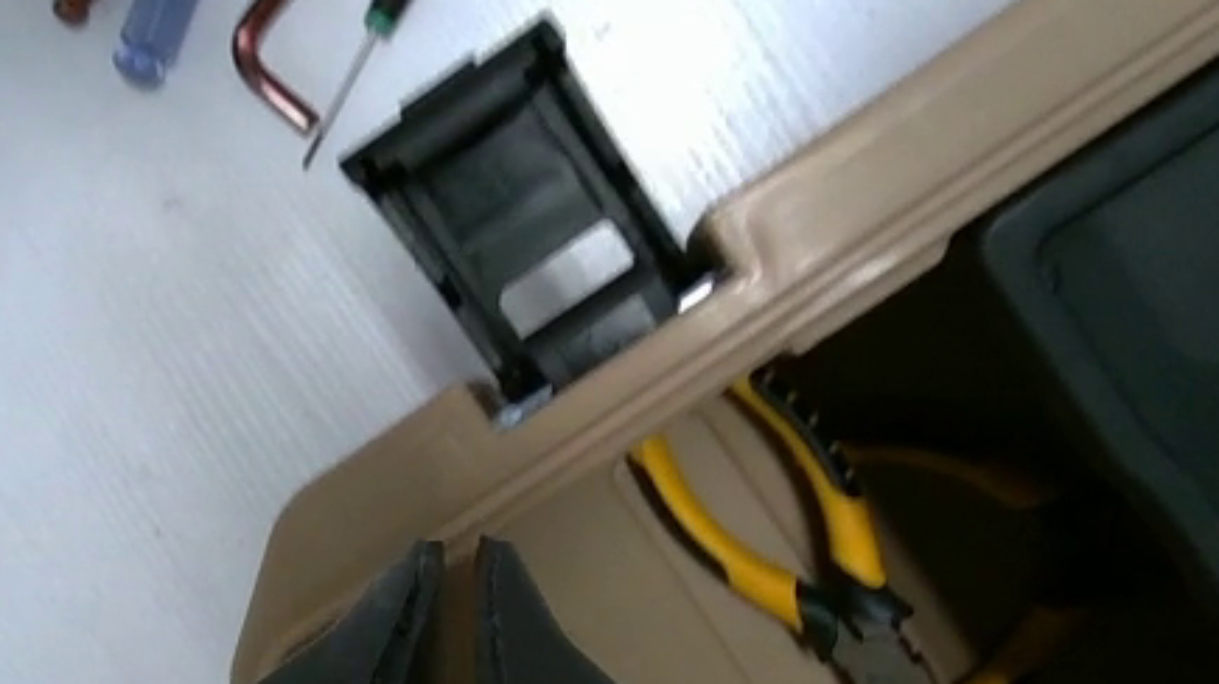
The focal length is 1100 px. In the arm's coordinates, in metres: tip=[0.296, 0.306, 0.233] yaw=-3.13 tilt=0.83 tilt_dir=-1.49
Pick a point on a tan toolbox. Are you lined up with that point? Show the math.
Tan toolbox: pixel (856, 217)
Spot straight below the gripper: (488, 524)
Gap right in the picture ≈ 0.063 m
Gap up in the picture ≈ 0.053 m
Picture right, in the arm's axes = (cos(yaw), sin(yaw)) = (cos(-3.13), sin(-3.13)) = (-1.000, -0.012)
Picture up, in the arm's axes = (-sin(yaw), cos(yaw)) = (0.012, -1.000)
Move = gap right × picture right + gap up × picture up = 0.063 × (-1.000, -0.012) + 0.053 × (0.012, -1.000) = (-0.062, -0.054) m
Target = tip + move = (0.296, 0.306) + (-0.062, -0.054) = (0.234, 0.252) m
Distance to move = √((-0.062)² + (-0.054)²) = 0.082 m
Lined up (within 0.02 m)? 0.082 ≥ 0.02, so no
